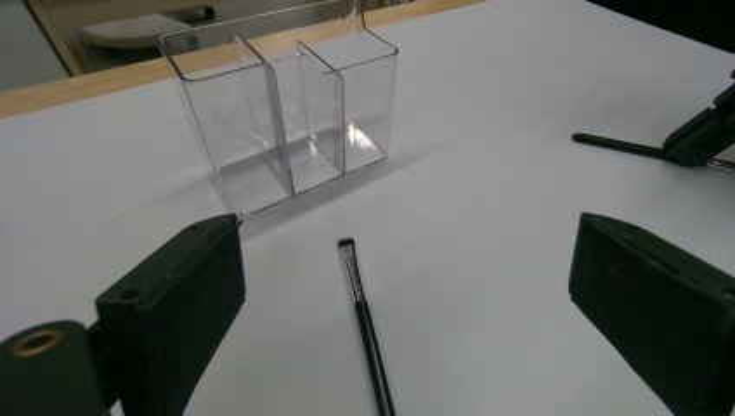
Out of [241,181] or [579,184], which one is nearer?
[241,181]

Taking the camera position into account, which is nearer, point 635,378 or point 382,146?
point 635,378

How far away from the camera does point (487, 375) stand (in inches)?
7.35

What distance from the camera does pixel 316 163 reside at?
0.256 m

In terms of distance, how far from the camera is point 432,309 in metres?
0.211

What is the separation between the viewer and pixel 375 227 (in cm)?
24.9

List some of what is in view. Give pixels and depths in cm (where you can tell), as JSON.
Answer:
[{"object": "thin black makeup brush", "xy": [364, 319], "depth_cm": 20.1}, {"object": "clear plastic organizer", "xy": [286, 113]}]

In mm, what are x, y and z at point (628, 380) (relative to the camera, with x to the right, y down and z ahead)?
(130, 86, 186)

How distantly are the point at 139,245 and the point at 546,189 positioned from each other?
282 mm

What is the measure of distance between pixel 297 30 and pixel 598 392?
10.68 inches

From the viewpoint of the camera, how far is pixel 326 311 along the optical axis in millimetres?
208

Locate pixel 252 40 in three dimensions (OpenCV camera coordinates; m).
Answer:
(-0.073, -0.105, 0.236)

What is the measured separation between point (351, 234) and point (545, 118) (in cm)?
22.3

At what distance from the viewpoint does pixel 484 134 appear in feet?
1.060

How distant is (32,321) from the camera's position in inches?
7.82

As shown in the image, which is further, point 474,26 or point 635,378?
point 474,26

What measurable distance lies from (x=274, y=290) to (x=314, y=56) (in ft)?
0.502

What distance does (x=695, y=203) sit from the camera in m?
0.274
